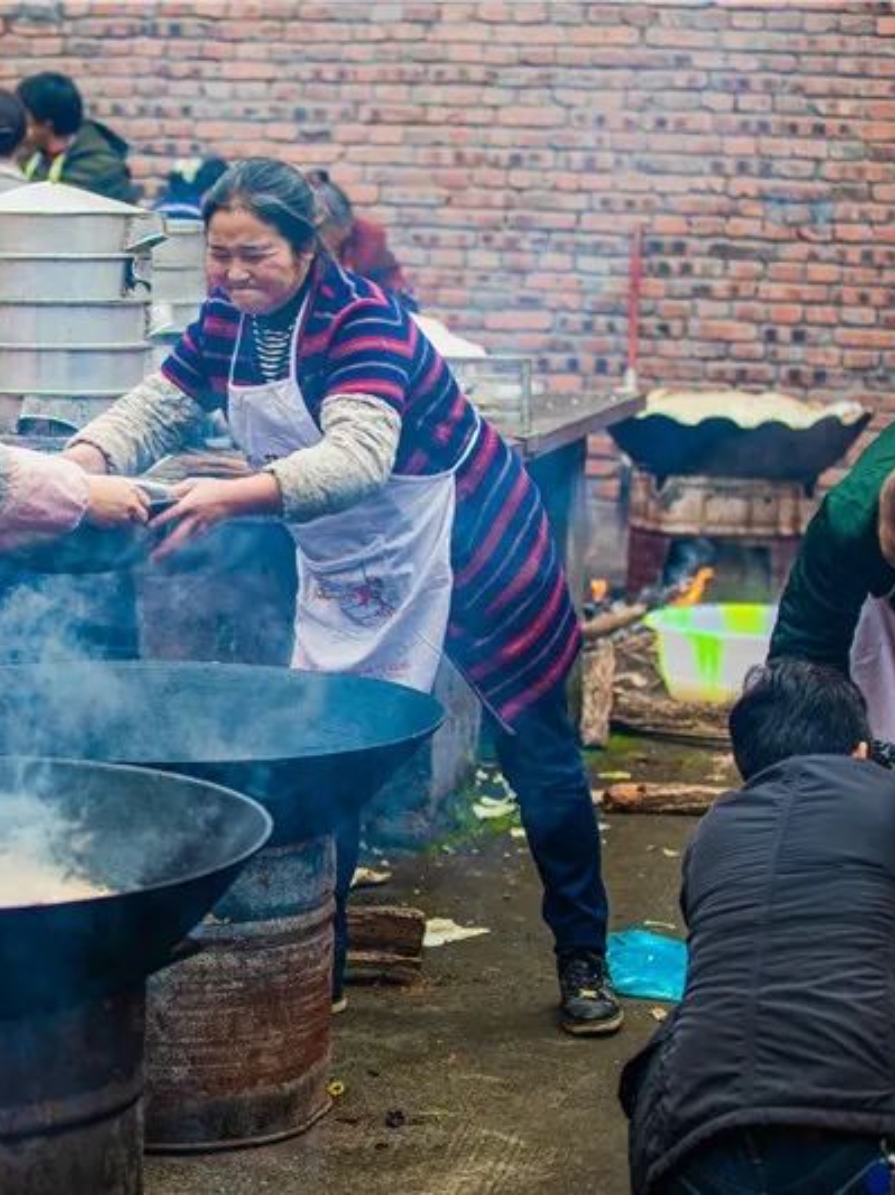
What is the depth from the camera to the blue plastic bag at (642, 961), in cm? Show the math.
Edge pixels: (606, 960), (687, 960)
Physical size across the view ≈ 20.0 cm
Size in pixels = 687 - 606 = 81 px
Focal length ≈ 2260 px
Depth = focal length × physical size / size in pixels = 2260 × 20.0 / 81 = 558.0 cm
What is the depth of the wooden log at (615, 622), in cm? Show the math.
Edge pixels: (582, 634), (648, 607)
Physical size across the view ≈ 27.7 cm
Size in pixels = √((648 - 582)² + (634 - 607)²) = 71 px
Depth = focal length × physical size / size in pixels = 2260 × 27.7 / 71 = 881.7 cm
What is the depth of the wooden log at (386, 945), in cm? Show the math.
Edge pixels: (347, 945), (424, 945)
Physical size across the view ≈ 18.7 cm
Size in pixels = 424 - 347 = 77 px
Depth = focal length × physical size / size in pixels = 2260 × 18.7 / 77 = 548.9 cm
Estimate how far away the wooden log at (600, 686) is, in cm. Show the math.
Edge pixels: (599, 639), (595, 747)
Physical size across the view ≈ 39.0 cm
Size in pixels = √((599 - 595)² + (747 - 639)²) = 108 px
Depth = focal length × physical size / size in pixels = 2260 × 39.0 / 108 = 816.1 cm
